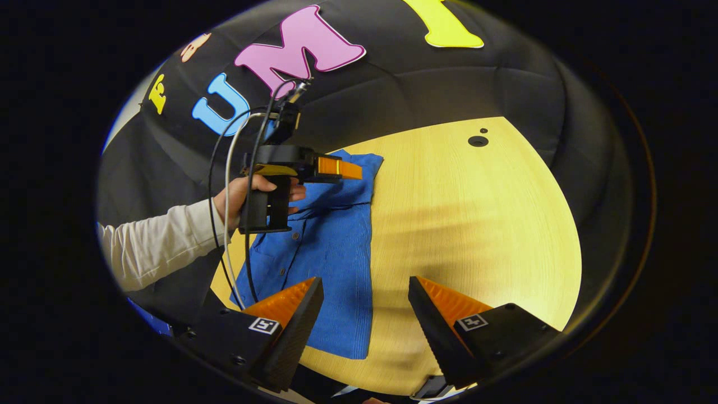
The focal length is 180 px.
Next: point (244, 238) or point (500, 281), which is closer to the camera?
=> Point (500, 281)
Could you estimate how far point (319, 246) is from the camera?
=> ~37.3 centimeters
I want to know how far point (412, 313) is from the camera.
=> ~20.8 centimeters
